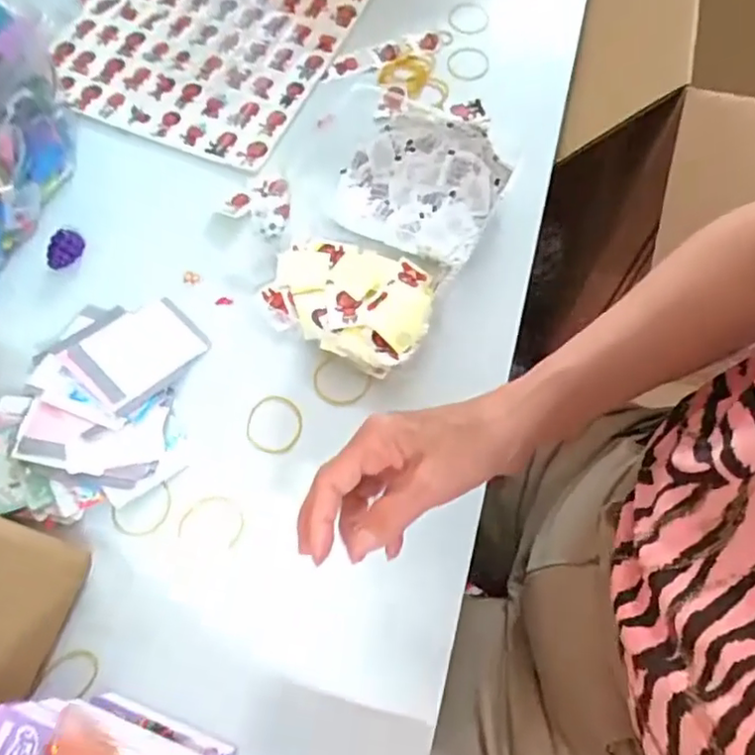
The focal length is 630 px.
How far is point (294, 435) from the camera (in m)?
0.47
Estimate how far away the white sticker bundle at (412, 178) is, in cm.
53.5
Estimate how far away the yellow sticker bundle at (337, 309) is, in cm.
50.3
